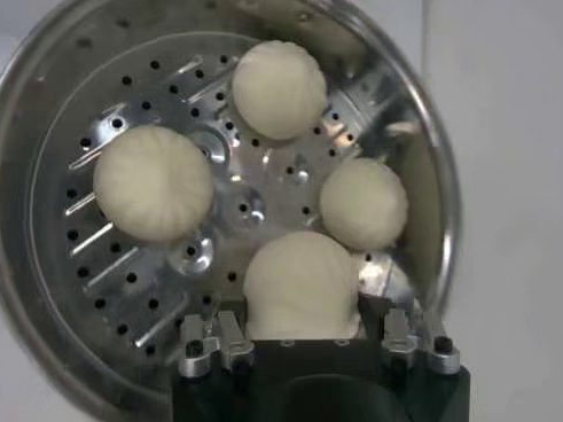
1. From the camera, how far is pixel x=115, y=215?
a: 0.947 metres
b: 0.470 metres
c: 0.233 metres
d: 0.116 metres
c: 0.233 metres
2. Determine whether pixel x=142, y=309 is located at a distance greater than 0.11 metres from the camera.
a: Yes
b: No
a: Yes
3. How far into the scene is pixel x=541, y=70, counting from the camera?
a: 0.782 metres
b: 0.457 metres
b: 0.457 metres
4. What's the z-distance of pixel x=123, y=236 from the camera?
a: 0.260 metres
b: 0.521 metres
a: 0.260 metres
